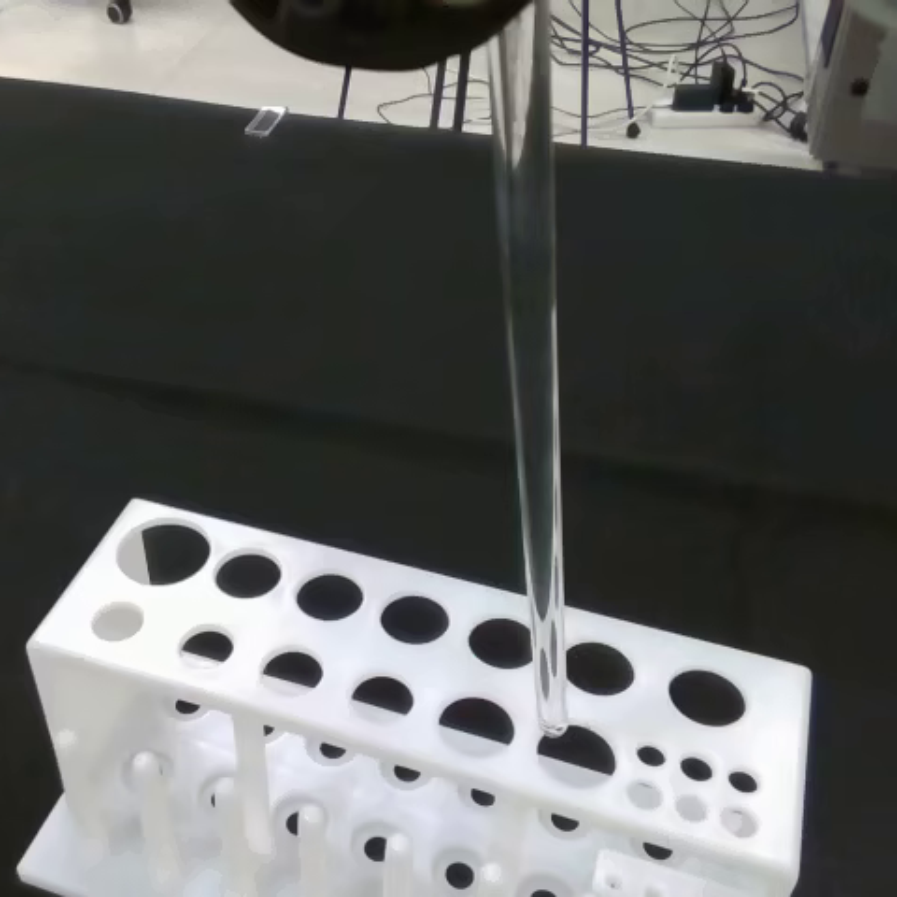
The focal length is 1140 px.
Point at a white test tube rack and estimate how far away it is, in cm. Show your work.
Pixel: (299, 718)
Edges: (41, 696), (807, 728)
Span in the image = sqrt((807 - 41)^2 + (728 - 696)^2) = 767 px
True span: about 23.2 cm
Distance = focal length * true span / span in the image = 1140 * 23.2 / 767 = 34.5 cm
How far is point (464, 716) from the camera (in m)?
0.430
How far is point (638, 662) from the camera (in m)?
0.346
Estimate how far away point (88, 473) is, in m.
0.549
